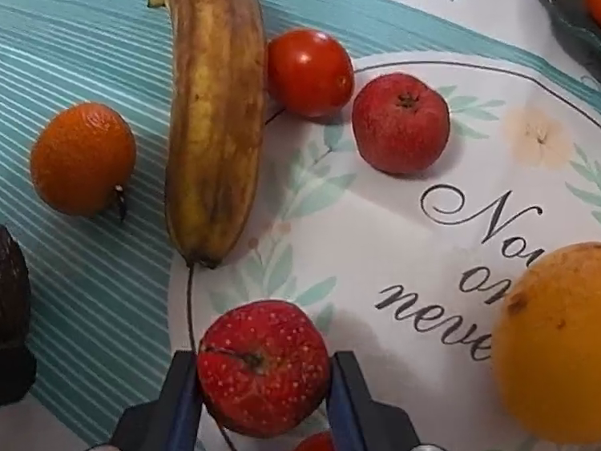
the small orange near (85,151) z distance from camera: 150 mm
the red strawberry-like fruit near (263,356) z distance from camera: 102 mm
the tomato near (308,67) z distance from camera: 164 mm
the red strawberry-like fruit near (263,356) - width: 30 mm
